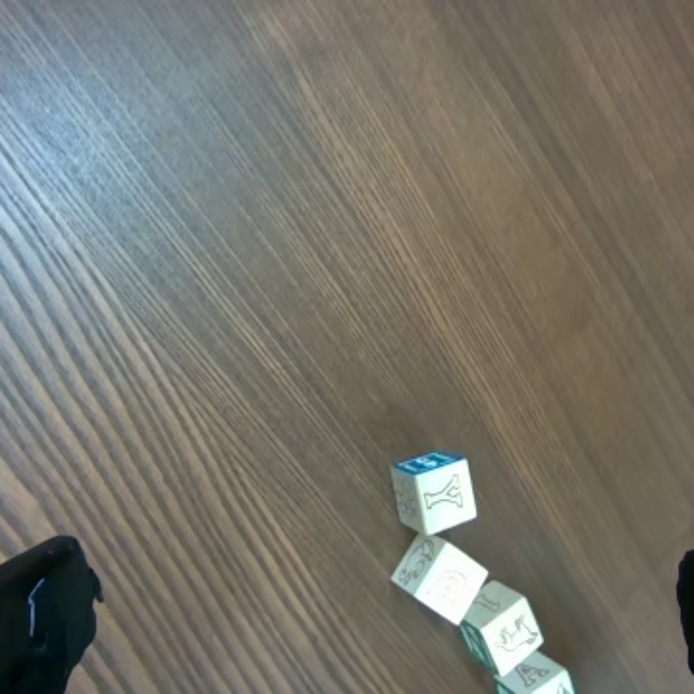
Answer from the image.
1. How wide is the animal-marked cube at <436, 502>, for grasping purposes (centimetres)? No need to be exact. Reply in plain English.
A grasp on the animal-marked cube at <436, 502> requires a jaw opening of about 4 cm.
